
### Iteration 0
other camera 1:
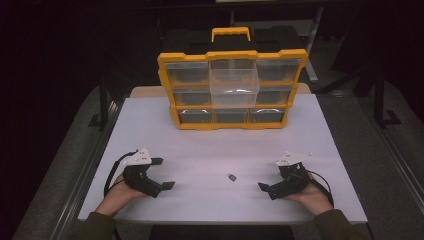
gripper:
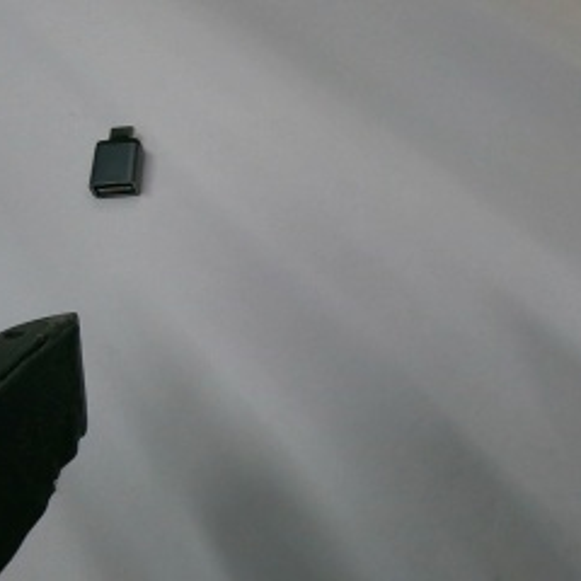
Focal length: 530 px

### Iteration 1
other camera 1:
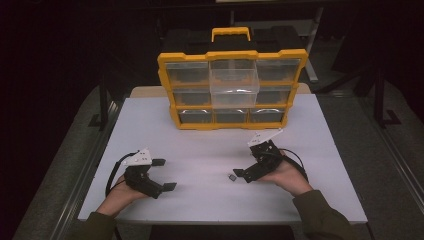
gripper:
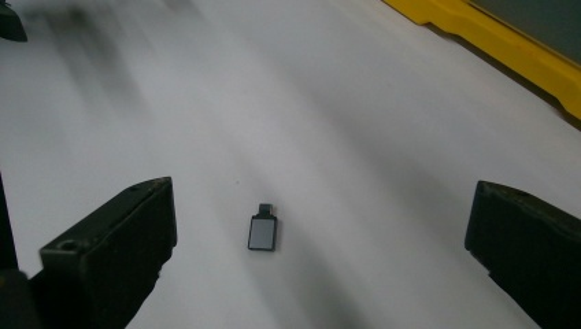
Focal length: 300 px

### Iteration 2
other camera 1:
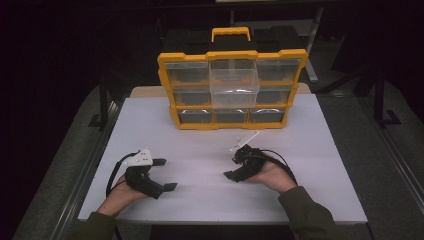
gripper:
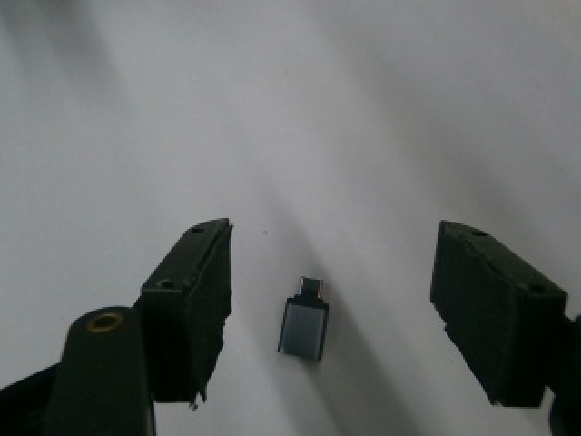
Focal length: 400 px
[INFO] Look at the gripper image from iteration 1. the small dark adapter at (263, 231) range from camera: 6.4 inches
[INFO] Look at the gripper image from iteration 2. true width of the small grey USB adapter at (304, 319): 0.5 inches
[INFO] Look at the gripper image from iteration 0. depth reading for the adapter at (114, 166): 6.4 inches
